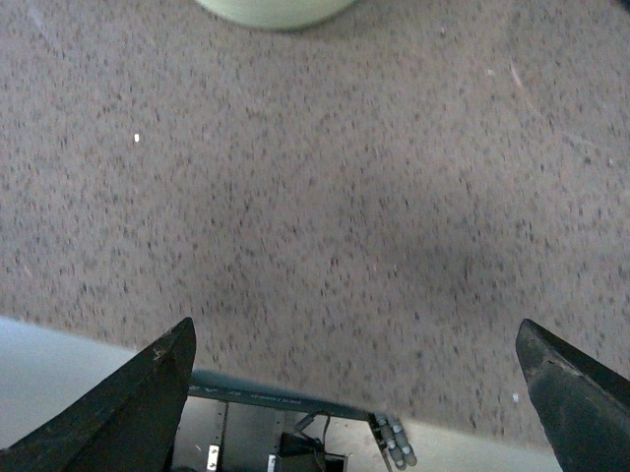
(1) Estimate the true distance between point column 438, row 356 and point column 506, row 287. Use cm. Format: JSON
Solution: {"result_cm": 4.7}
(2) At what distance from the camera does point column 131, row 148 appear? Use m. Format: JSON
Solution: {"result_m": 0.215}
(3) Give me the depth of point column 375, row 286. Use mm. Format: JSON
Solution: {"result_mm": 193}
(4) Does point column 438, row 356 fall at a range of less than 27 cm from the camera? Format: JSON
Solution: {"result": true}
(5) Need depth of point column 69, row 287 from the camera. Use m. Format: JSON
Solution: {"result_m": 0.204}
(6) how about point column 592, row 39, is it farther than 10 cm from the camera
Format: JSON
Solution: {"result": true}
